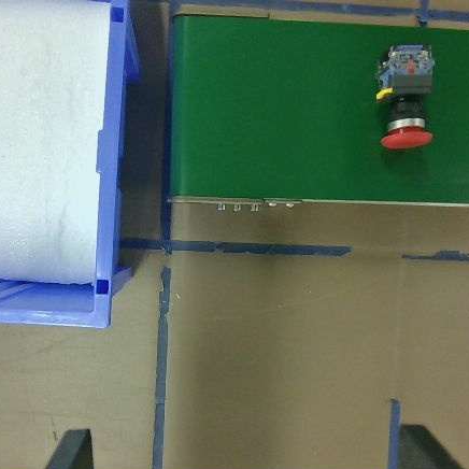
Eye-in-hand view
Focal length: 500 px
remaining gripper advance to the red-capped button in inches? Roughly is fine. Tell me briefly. 10in from the fingertips.
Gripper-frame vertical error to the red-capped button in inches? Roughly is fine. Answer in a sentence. Shift 5in up to line up.
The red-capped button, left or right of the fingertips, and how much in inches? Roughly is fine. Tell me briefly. 6in to the right, roughly.
